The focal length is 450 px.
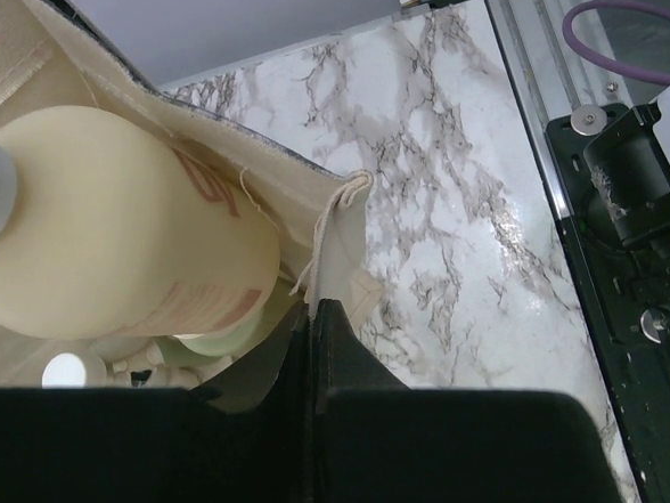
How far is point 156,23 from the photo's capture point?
466mm

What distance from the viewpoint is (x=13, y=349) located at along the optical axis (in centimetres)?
28.6

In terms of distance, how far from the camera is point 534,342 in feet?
1.20

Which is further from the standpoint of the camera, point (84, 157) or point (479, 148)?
point (479, 148)

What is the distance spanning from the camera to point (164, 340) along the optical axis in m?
0.32

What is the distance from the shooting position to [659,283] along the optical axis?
34.9cm

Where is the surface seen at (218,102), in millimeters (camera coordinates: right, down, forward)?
(-126, -161, 484)

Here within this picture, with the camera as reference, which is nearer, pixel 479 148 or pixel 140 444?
pixel 140 444

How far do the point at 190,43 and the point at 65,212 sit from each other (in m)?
0.44

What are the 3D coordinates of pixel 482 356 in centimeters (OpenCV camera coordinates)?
(12.4, 8.8, 37.2)

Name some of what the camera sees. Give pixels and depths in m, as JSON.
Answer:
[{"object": "beige bottle", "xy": [117, 226], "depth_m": 0.127}]

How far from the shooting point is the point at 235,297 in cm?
19.3

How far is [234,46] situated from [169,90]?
90mm

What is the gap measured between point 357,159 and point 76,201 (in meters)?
0.33

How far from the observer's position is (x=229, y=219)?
172mm

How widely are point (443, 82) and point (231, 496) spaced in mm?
447

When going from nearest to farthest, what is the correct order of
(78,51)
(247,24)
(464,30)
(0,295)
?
(0,295) → (78,51) → (464,30) → (247,24)

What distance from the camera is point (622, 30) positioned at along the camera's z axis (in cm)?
40.6
